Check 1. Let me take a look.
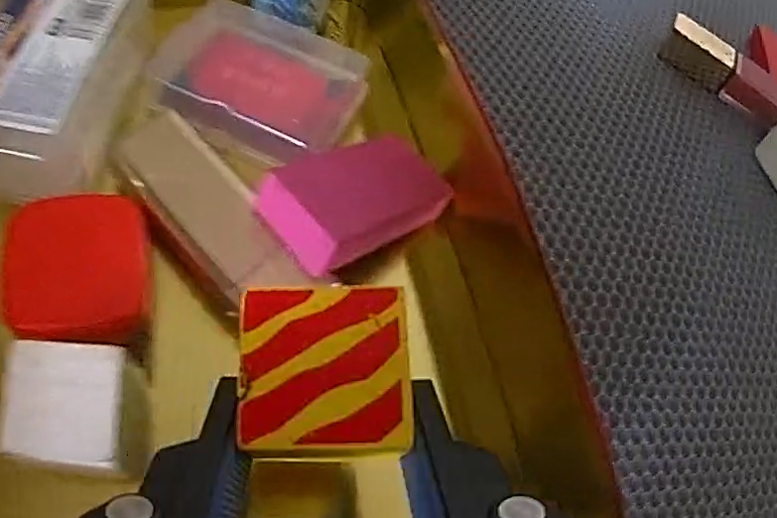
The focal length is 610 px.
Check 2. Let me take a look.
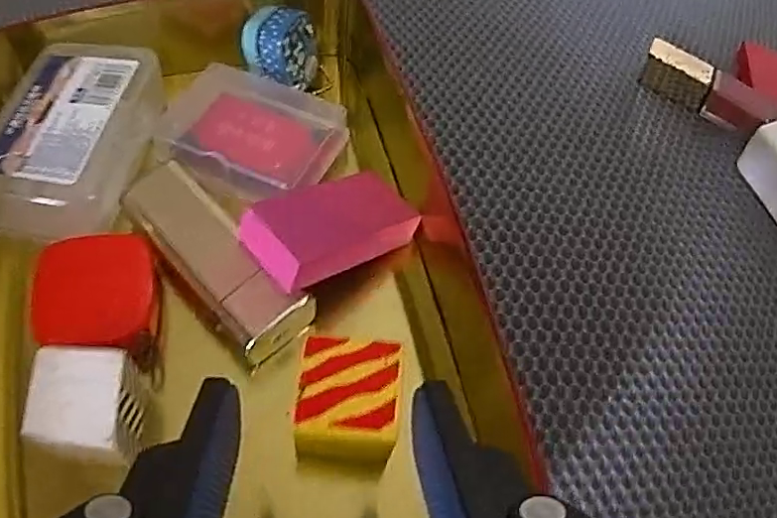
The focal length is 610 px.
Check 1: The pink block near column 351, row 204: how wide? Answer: 3.3 cm.
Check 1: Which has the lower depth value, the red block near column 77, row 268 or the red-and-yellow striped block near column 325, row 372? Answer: The red-and-yellow striped block.
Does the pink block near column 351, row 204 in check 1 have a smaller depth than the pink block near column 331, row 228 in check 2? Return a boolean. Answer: True
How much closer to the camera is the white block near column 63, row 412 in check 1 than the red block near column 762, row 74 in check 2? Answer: 14.2 cm.
